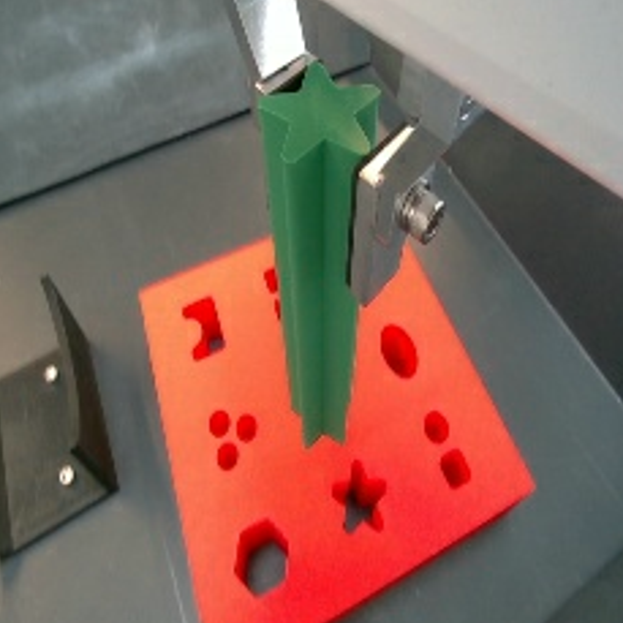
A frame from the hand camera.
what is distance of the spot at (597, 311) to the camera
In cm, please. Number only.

37.6

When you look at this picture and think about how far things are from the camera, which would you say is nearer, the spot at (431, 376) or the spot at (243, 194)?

spot at (431, 376)

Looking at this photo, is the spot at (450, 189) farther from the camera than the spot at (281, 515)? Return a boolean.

true

